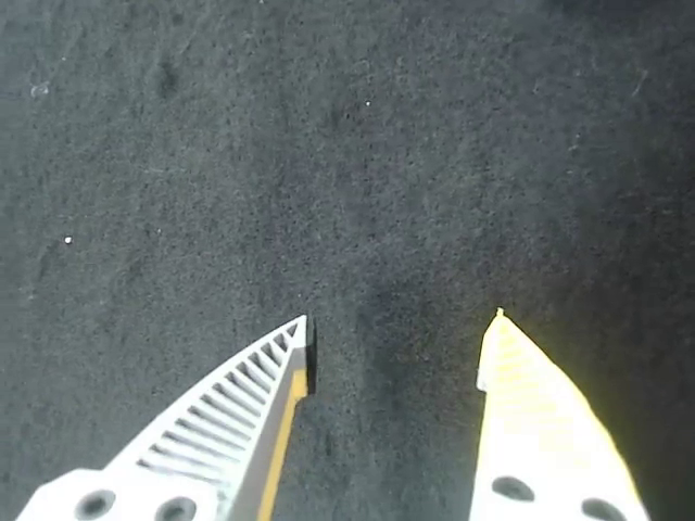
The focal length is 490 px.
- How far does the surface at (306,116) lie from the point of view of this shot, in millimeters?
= 146
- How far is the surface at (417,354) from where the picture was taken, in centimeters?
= 13.8
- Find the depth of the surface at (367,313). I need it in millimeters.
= 142
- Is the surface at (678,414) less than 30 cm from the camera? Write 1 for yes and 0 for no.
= 1
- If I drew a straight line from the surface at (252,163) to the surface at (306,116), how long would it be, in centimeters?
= 2.2
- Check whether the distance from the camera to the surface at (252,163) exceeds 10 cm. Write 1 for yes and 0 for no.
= 1
